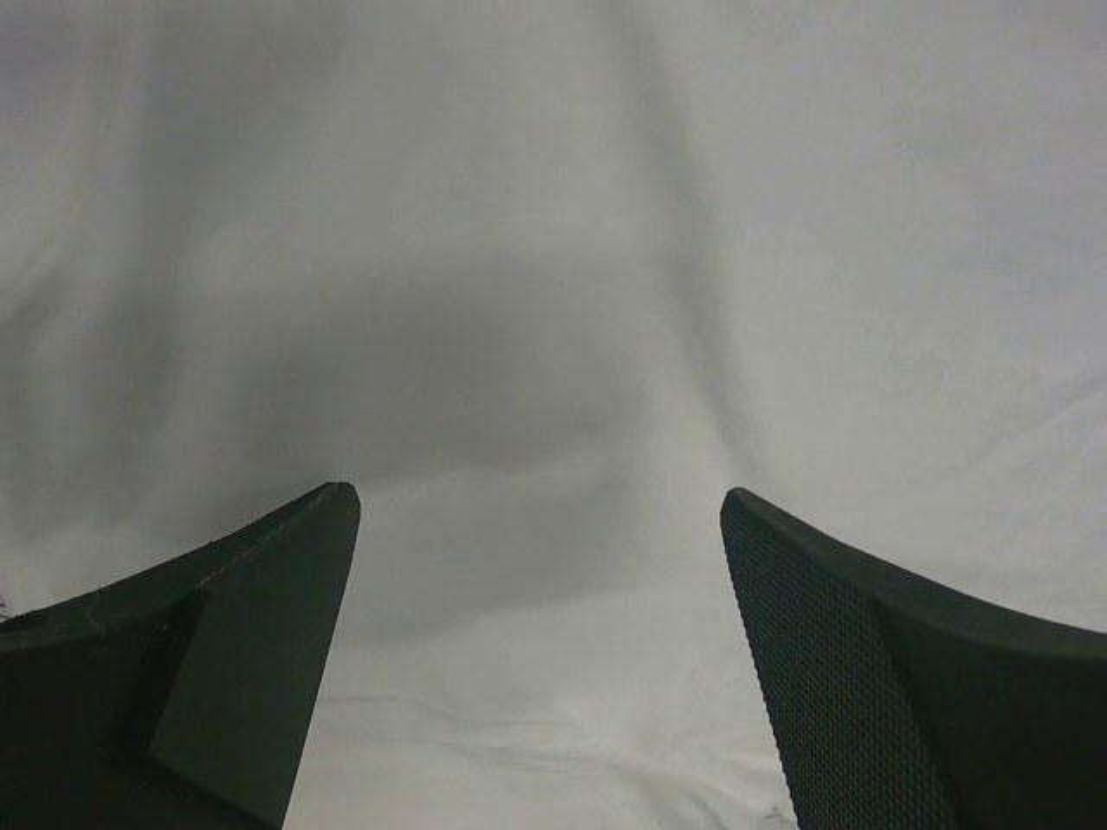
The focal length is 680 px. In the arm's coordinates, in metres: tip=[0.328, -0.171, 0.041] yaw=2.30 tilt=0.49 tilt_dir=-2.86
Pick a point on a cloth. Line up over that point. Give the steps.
Cloth: at (540, 272)
Going straight down, the gripper lands at: (511, 447)
Error right in the image: about 0.007 m
Error up in the image: about 0.045 m
Image right, in the arm's axes = (cos(yaw), sin(yaw)) = (cos(2.30), sin(2.30)) = (-0.666, 0.746)
Image up, in the arm's axes = (-sin(yaw), cos(yaw)) = (-0.746, -0.666)
Move = error right * image right + error up * image up = 0.007 * (-0.666, 0.746) + 0.045 * (-0.746, -0.666) = (-0.038, -0.025) m
Goal = tip + move = (0.328, -0.171) + (-0.038, -0.025) = (0.290, -0.196) m
Distance to move = sqrt((-0.038)^2 + (-0.025)^2) = 0.045 m
Lined up to begin with (within 0.02 m)? 0.045 >= 0.02, so no
